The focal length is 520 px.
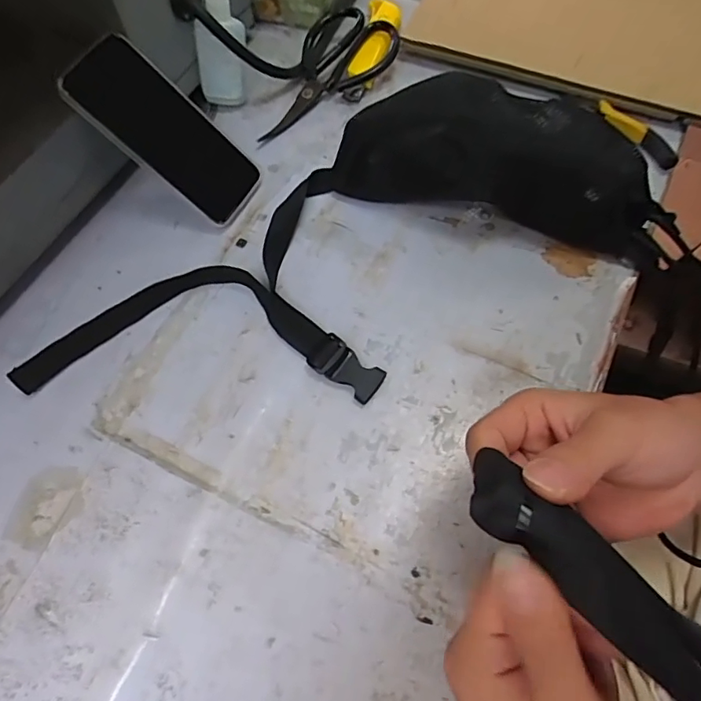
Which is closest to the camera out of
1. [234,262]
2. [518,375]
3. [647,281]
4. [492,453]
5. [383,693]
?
[492,453]

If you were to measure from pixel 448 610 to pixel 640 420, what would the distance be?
177 mm

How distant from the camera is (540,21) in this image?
68.8cm

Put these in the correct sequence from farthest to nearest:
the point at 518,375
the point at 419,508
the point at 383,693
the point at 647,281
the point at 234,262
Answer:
the point at 647,281 → the point at 234,262 → the point at 518,375 → the point at 419,508 → the point at 383,693

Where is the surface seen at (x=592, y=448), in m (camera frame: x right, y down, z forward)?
(0.109, 0.044, 0.233)

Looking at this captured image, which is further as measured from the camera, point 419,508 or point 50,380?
point 50,380

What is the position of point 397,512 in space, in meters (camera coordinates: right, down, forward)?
(0.033, 0.115, 0.365)

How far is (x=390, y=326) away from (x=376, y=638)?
0.749 ft

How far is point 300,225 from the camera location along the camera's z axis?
484 millimetres

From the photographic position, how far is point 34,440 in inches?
15.63

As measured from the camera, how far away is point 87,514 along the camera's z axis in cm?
37.2

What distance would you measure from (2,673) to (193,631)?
12.2 centimetres

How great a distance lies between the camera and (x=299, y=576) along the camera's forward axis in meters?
0.349

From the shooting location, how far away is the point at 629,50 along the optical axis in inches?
26.12

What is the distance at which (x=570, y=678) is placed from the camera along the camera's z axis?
0.188 m

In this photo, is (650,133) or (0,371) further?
(650,133)

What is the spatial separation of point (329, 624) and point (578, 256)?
0.358 meters

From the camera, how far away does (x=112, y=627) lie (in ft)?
1.108

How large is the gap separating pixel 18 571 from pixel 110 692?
105 millimetres

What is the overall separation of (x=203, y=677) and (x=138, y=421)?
0.184 meters

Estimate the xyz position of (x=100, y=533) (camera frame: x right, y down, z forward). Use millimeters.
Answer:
(-176, 129, 366)

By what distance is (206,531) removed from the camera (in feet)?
1.192

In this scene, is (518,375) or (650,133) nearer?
(518,375)
